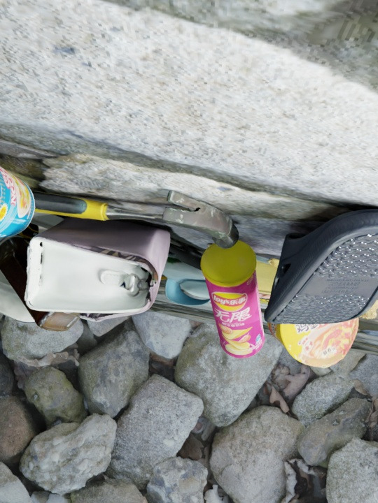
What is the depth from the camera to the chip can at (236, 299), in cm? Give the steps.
Opposite edges: (227, 248), (239, 358)
Physical size across the line of sight ≈ 15.4 cm
Size in pixels = √((239 - 227)² + (358 - 248)²) = 111 px
Focal length ≈ 640 px
Depth = focal length · physical size / size in pixels = 640 · 15.4 / 111 = 88.8 cm
